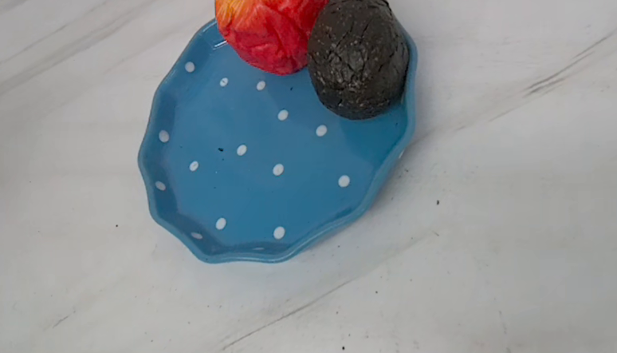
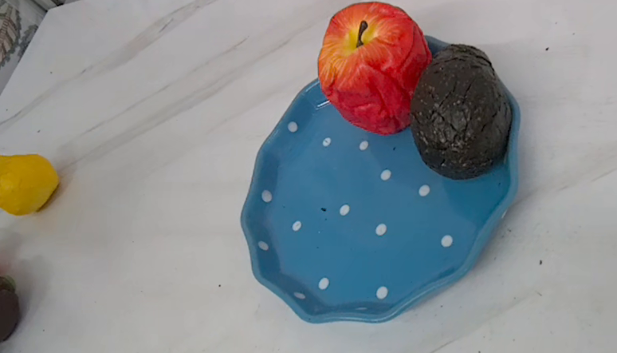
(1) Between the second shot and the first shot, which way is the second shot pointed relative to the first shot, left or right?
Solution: Left
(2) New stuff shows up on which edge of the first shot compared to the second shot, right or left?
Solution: Right
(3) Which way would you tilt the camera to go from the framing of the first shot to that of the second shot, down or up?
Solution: Up
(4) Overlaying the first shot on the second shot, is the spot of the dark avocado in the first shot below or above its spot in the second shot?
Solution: Above
